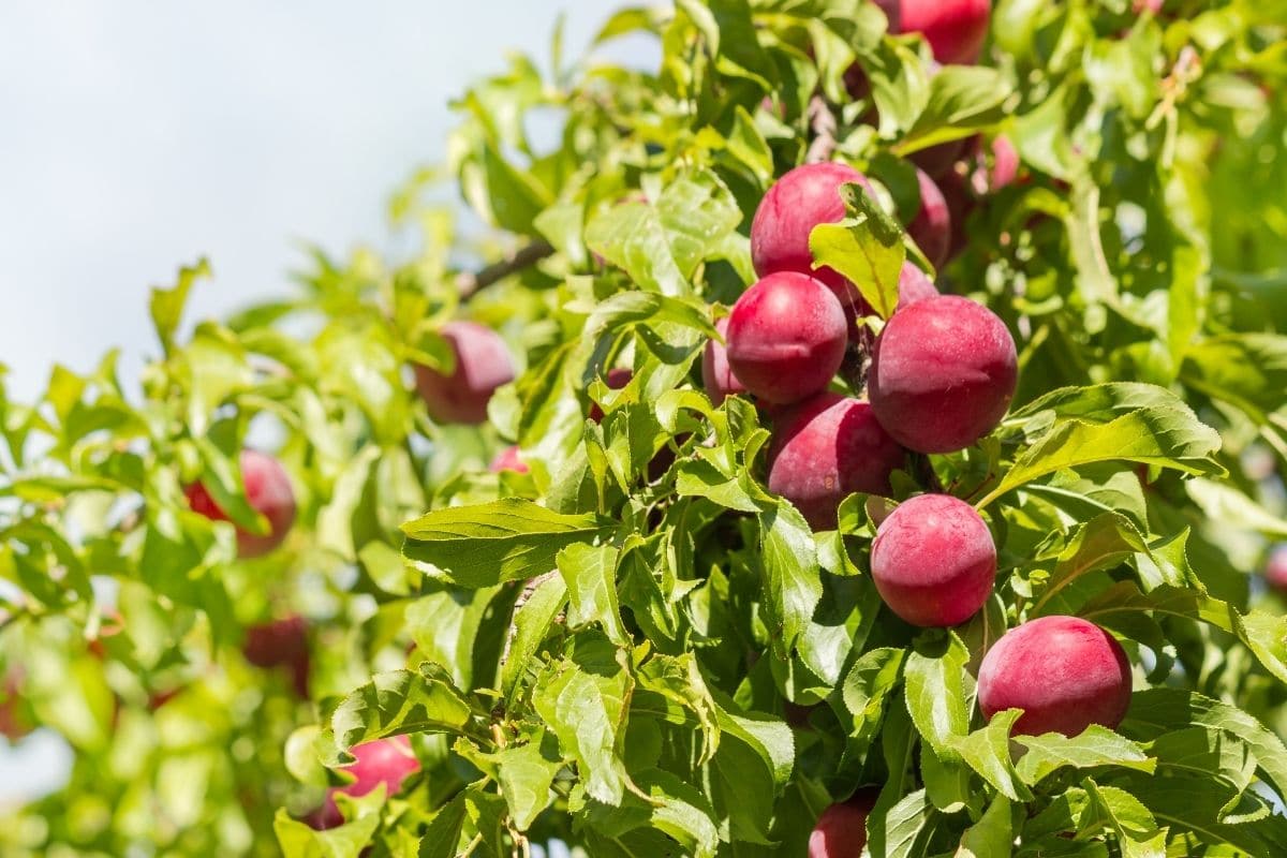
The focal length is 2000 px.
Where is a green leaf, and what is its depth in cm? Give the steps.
Position in the image: (1118, 446)
Endpoints: (978, 503), (1217, 433)
Size in pixels = √((1217 - 978)² + (503 - 433)²) = 249 px
Real size ≈ 7.6 cm
Depth = focal length × real size / size in pixels = 2000 × 7.6 / 249 = 61.0 cm
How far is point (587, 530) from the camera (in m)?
0.63
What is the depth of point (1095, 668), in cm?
59.9
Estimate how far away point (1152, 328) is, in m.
0.80
